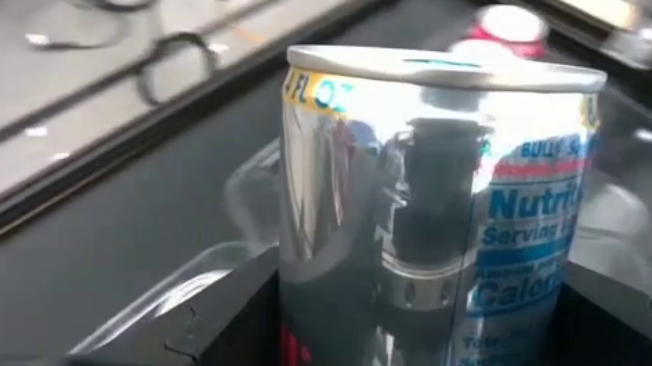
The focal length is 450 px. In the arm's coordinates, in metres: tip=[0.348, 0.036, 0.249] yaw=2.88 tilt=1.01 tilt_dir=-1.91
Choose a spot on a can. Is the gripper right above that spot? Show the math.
Can: pixel (439, 214)
Going straight down, the gripper lands at: (401, 268)
Error right in the image ≈ -0.004 m
Error up in the image ≈ -0.013 m, after correcting for the viewing angle (in raw pixels, the point is above the landing spot)
Image right, in the arm's axes = (cos(yaw), sin(yaw)) = (cos(2.88), sin(2.88)) = (-0.966, 0.259)
Image up, in the arm's axes = (-sin(yaw), cos(yaw)) = (-0.259, -0.966)
Move = error right × image right + error up × image up = -0.004 × (-0.966, 0.259) + (-0.013) × (-0.259, -0.966) = (0.007, 0.012) m
New position = tip + move = (0.348, 0.036) + (0.007, 0.012) = (0.355, 0.048) m
Length of the move = √(0.007² + 0.012²) = 0.014 m
Lined up (within 0.02 m)? 0.014 < 0.02, so yes
